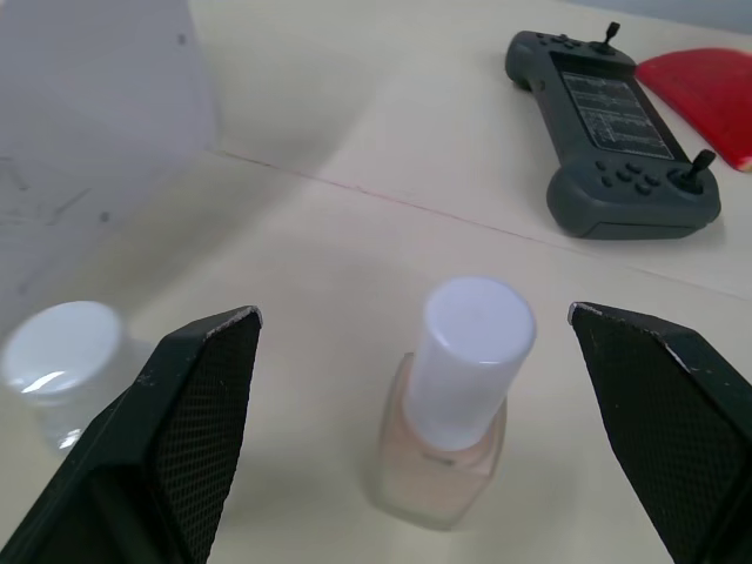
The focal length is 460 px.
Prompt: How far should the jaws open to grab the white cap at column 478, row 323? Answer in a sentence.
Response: To fit around the white cap at column 478, row 323, the fingers should spread 2.0 cm.

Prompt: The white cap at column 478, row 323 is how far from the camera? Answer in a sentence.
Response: By my estimate, the white cap at column 478, row 323 is 9.4 cm from the camera.

